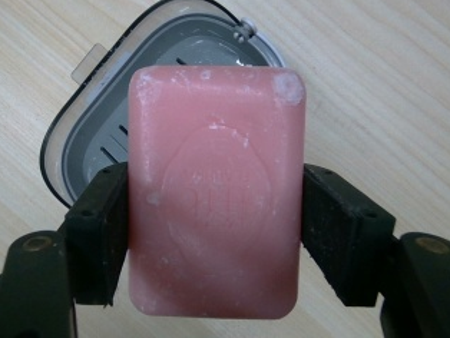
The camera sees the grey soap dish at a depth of 172 millimetres.
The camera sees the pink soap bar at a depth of 83 millimetres.
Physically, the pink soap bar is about 71 millimetres in length.
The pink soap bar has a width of 48 millimetres.
